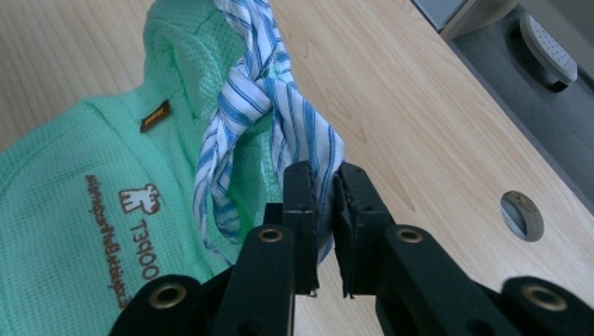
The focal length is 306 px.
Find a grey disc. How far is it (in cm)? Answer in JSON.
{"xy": [523, 214], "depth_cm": 28.4}
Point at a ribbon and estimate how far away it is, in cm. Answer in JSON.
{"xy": [308, 140], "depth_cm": 8.7}
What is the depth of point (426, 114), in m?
0.30
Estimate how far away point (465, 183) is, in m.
0.28
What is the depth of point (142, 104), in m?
0.21
